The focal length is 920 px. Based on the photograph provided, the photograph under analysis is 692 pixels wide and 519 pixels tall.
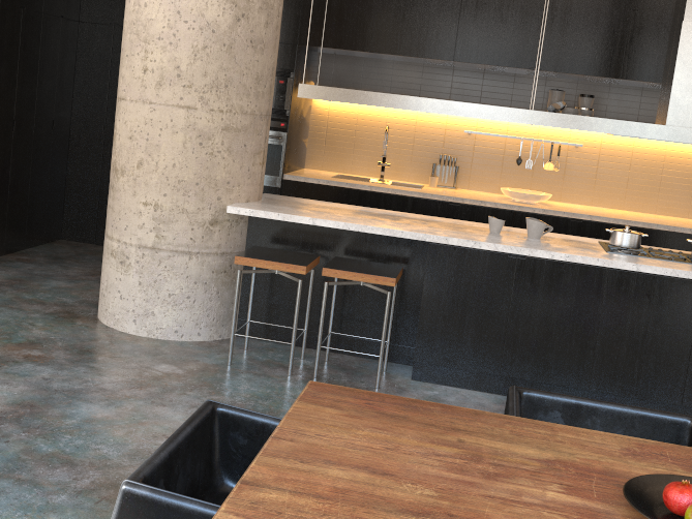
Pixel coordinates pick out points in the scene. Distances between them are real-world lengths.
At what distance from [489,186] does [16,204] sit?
4609 millimetres

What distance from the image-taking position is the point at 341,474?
2.44 metres

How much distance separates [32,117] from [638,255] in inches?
211

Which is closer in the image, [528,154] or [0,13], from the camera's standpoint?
[0,13]

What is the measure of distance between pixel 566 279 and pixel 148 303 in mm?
2697

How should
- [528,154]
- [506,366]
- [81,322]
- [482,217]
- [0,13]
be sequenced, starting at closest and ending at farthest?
1. [506,366]
2. [81,322]
3. [0,13]
4. [482,217]
5. [528,154]

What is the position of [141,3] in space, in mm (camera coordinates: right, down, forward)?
(-1337, -1671, 5868)

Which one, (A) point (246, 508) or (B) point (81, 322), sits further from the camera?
(B) point (81, 322)

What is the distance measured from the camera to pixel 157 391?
5119mm

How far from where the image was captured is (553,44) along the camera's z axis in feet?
26.6

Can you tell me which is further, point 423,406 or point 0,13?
point 0,13

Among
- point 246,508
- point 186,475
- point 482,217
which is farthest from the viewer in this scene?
point 482,217

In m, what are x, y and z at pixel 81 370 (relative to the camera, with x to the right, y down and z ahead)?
(-1.53, 0.64, 5.29)

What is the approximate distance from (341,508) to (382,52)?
260 inches

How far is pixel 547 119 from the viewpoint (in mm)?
5755

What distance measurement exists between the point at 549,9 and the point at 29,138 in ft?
15.7

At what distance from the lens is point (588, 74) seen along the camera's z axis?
809 centimetres

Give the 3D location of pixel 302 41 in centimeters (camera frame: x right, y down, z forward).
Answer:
(-40, -203, 845)

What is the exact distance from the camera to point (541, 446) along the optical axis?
284 centimetres

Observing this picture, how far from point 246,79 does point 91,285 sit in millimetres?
2416

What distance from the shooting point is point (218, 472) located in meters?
2.91

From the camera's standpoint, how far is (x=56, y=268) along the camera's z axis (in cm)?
783

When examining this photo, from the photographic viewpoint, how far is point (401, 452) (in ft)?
8.66
